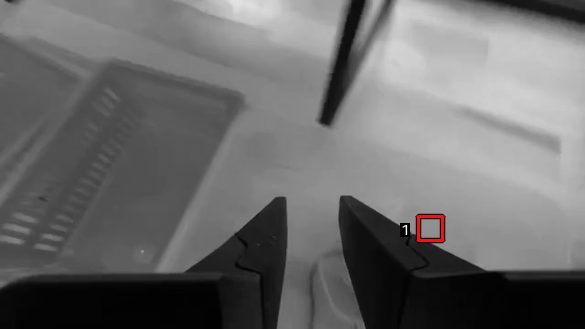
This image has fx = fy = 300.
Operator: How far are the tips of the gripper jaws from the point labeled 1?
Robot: 5.6 inches.
